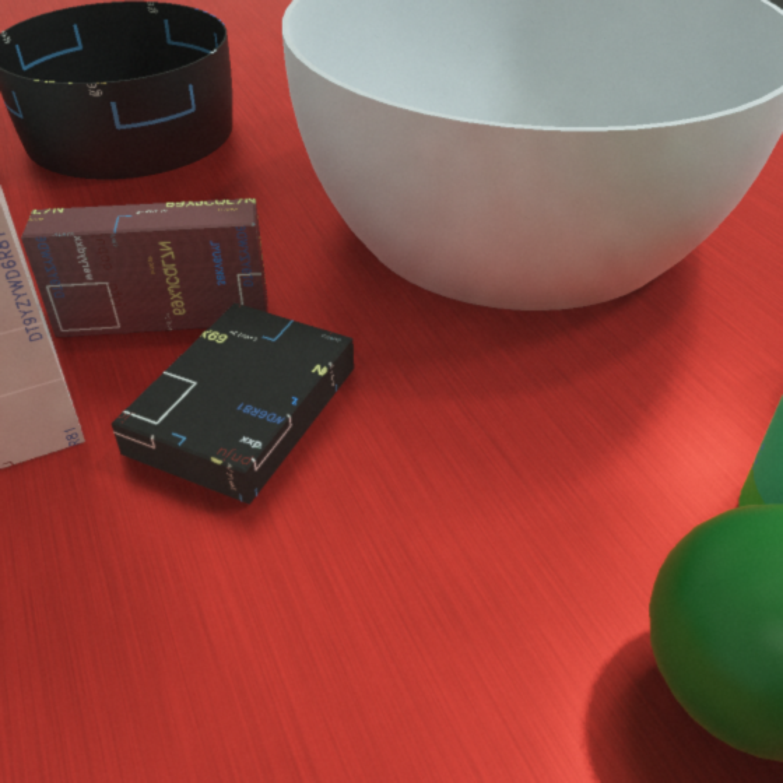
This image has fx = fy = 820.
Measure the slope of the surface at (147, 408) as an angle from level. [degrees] 0
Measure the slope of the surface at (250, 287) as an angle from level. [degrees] 90
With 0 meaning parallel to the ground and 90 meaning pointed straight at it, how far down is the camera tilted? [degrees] 42
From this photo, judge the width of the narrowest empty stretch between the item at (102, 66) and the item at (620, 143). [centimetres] 6.2
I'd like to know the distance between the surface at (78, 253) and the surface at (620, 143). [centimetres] 18.5
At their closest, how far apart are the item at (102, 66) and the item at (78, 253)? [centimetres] 10.4
